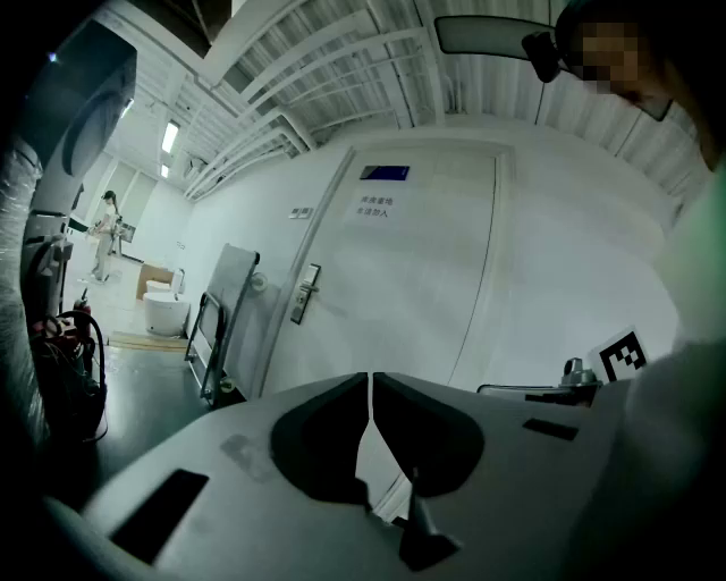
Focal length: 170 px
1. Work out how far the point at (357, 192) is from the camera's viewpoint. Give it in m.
0.91
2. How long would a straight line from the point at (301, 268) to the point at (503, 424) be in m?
1.01
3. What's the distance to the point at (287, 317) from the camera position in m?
0.90
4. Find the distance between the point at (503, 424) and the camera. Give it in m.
0.04
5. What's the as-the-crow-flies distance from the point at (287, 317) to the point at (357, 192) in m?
0.81
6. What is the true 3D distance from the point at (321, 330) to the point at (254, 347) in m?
0.60
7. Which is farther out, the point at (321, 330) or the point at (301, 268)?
point at (301, 268)
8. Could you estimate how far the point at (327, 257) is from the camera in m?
0.88
